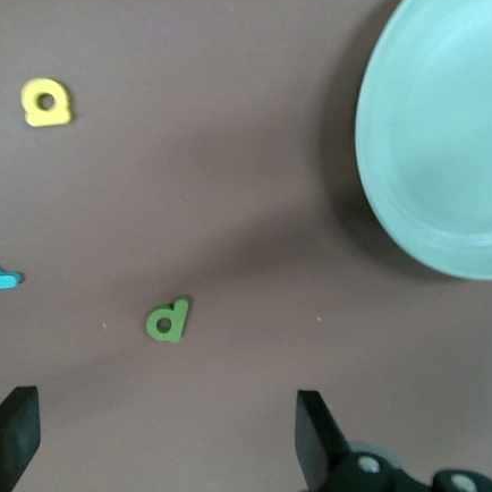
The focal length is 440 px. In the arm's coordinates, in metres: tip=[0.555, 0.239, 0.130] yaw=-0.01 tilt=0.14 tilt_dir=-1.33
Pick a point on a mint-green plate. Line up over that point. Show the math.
Mint-green plate: at (469, 125)
Spot straight below the gripper: (174, 280)
Gap right in the picture ≈ 0.185 m
Gap up in the picture ≈ 0.098 m
Picture right, in the arm's axes = (cos(yaw), sin(yaw)) = (cos(-0.01), sin(-0.01)) = (1.000, -0.010)
Picture up, in the arm's axes = (-sin(yaw), cos(yaw)) = (0.010, 1.000)
Move = gap right × picture right + gap up × picture up = 0.185 × (1.000, -0.010) + 0.098 × (0.010, 1.000) = (0.186, 0.096) m
New position = tip + move = (0.555, 0.239) + (0.186, 0.096) = (0.741, 0.335) m
Length of the move = √(0.186² + 0.096²) = 0.209 m
Lined up already (within 0.02 m)? 0.209 ≥ 0.02, so no
